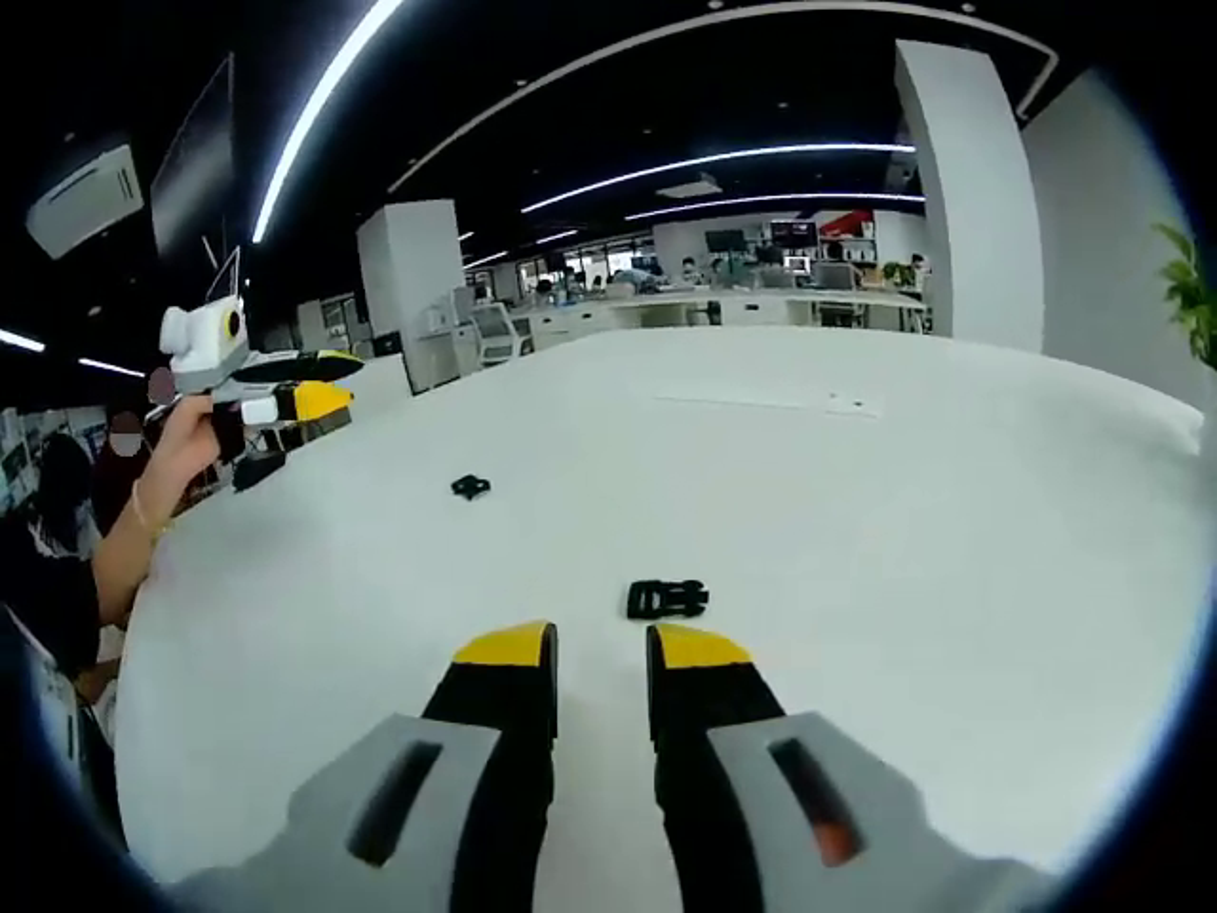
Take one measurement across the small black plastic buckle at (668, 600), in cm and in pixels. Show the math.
Physical size ≈ 4.0 cm
Edges: (628, 600), (708, 600)
Size in the image = 708 - 628 = 80 px
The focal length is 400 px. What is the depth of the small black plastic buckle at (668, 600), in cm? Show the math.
Distance from the camera = focal length · physical size / size in the image = 400 · 4.0 / 80 = 20.0 cm
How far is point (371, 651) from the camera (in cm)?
17.4
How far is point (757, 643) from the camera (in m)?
0.164
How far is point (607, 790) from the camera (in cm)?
10.7
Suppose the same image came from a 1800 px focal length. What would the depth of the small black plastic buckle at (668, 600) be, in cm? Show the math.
Distance from the camera = focal length · physical size / size in the image = 1800 · 4.0 / 80 = 90.0 cm
